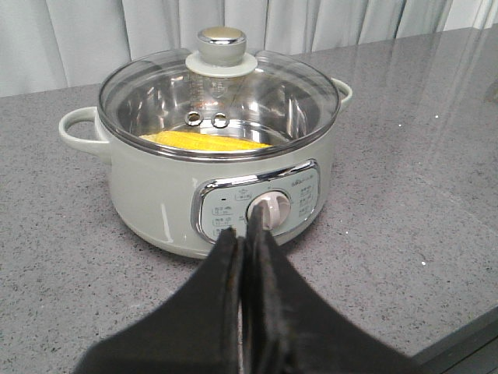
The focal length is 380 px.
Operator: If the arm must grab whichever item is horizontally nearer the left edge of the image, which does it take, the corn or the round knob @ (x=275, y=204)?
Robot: the corn
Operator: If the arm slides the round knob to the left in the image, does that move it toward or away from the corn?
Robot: toward
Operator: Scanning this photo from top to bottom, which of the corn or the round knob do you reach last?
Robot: the round knob
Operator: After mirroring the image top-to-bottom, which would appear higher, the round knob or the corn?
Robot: the round knob
